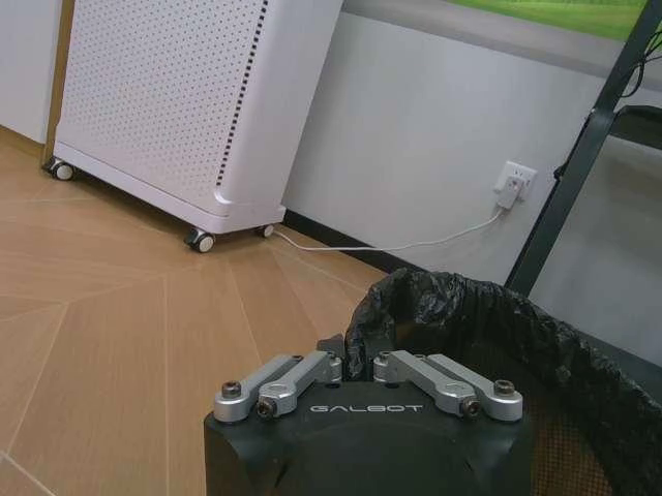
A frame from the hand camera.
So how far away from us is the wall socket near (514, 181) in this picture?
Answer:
approximately 1089 mm
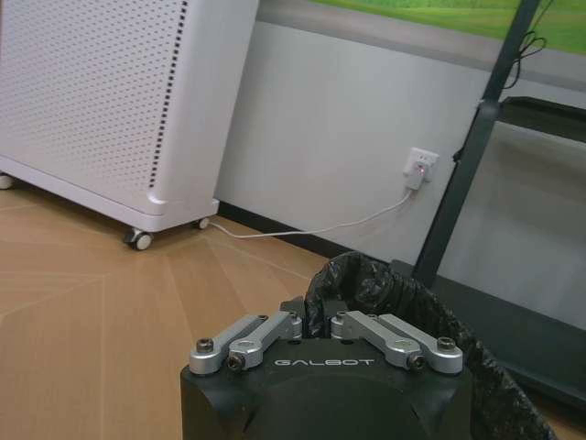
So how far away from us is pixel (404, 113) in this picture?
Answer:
approximately 1103 mm
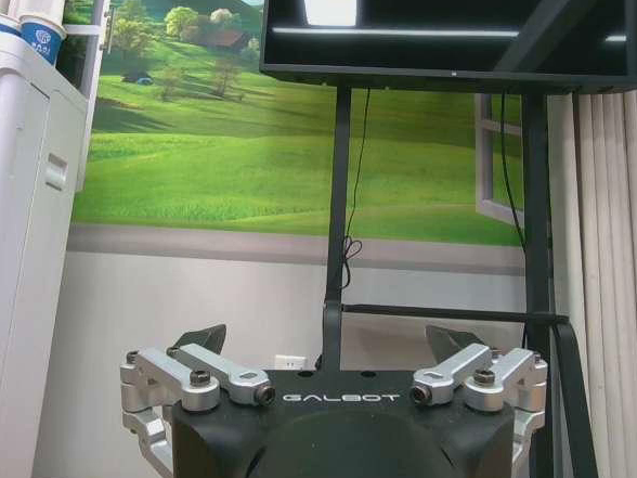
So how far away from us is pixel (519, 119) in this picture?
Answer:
approximately 1289 mm
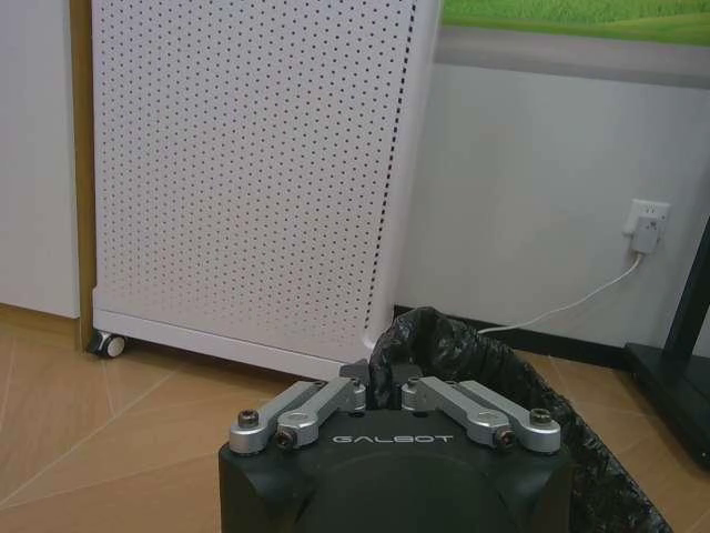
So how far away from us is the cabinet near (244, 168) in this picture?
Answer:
approximately 712 mm
